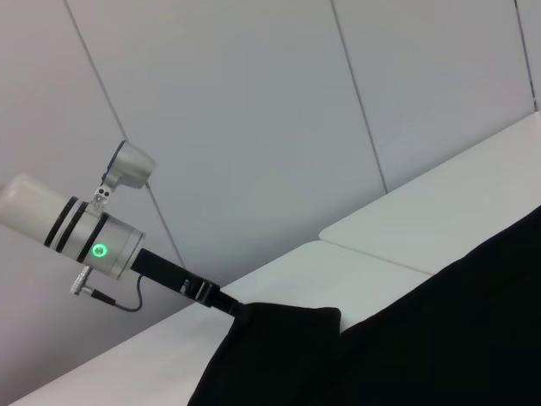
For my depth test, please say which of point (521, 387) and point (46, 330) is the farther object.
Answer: point (46, 330)
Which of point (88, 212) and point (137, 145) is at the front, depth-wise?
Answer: point (88, 212)
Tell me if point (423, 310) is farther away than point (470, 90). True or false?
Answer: False
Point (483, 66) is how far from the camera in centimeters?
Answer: 97.3
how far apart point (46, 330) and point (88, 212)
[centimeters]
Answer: 35.3
